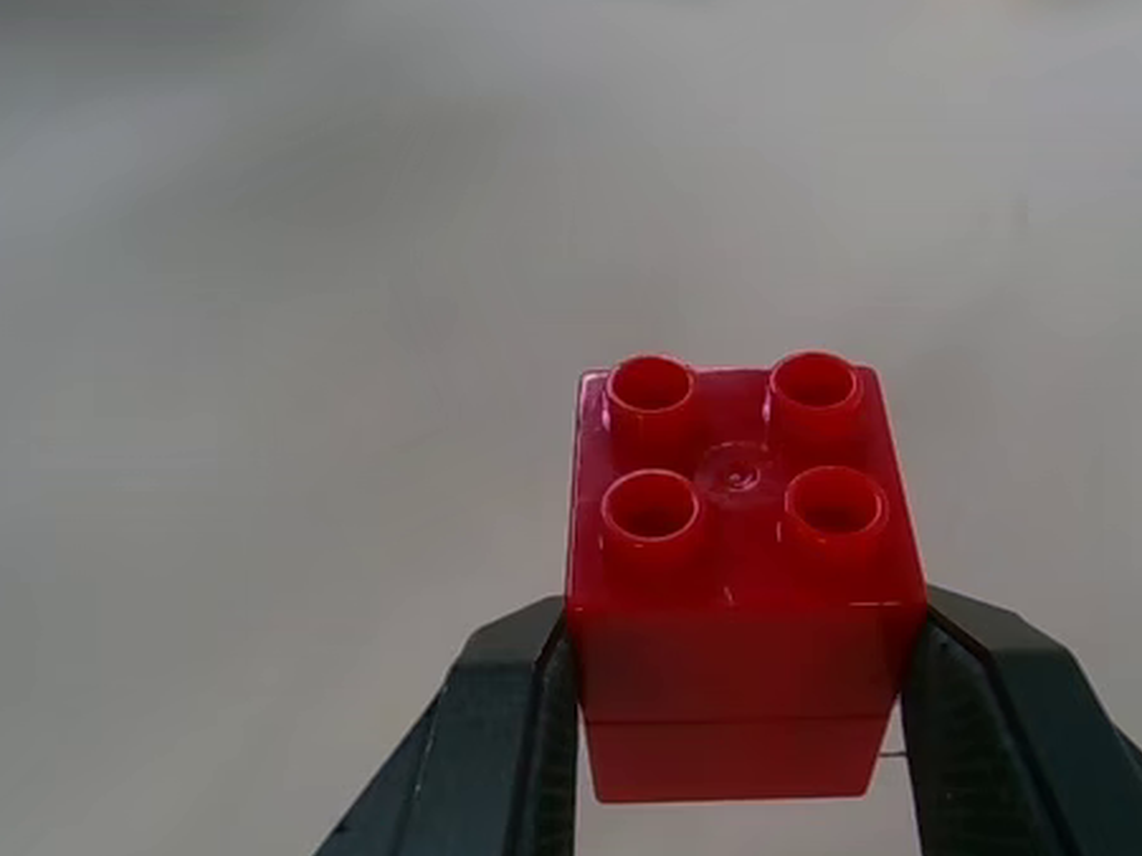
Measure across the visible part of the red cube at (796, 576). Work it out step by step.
Physical span ≈ 3.1 cm
Endpoints: (568, 580), (920, 574)
Apparent span = √((920 - 568)² + (580 - 574)²) = 352 px
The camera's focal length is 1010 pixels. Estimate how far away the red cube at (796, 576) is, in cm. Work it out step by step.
Distance = focal length · physical span / apparent span = 1010 · 3.1 / 352 = 8.9 cm
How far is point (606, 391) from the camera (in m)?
0.10
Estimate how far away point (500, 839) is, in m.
0.06
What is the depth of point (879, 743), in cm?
10.1
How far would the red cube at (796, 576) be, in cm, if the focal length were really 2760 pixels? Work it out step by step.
Distance = focal length · physical span / apparent span = 2760 · 3.1 / 352 = 24.3 cm
